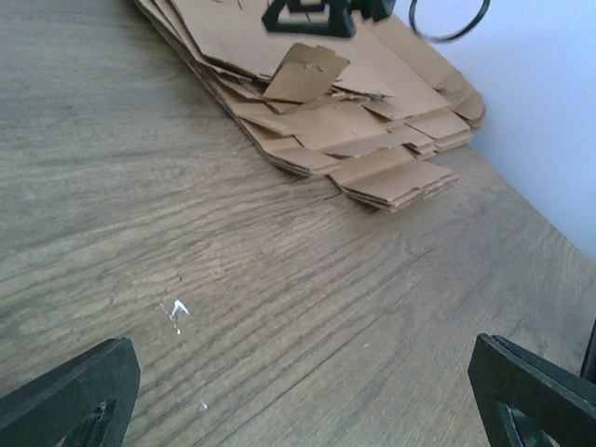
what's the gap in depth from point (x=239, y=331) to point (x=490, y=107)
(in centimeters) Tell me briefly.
Close to 43.5 cm.
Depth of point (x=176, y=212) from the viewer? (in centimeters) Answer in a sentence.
The depth is 28.6 cm.
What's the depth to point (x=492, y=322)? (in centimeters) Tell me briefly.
Around 37.5 cm.
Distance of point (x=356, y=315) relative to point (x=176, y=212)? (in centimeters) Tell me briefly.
Roughly 16.6 cm in a straight line.
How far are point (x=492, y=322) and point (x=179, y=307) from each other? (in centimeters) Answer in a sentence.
The distance is about 31.3 cm.
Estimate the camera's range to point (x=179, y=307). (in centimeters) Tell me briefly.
Roughly 23.9 cm from the viewpoint.
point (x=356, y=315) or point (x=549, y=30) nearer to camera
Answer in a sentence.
Pretty sure it's point (x=356, y=315).
